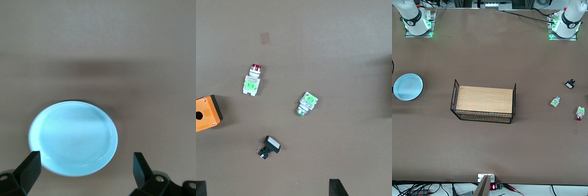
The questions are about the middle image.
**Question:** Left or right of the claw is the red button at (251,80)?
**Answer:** Left

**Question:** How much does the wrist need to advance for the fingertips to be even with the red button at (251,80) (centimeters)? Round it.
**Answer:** 39 centimeters

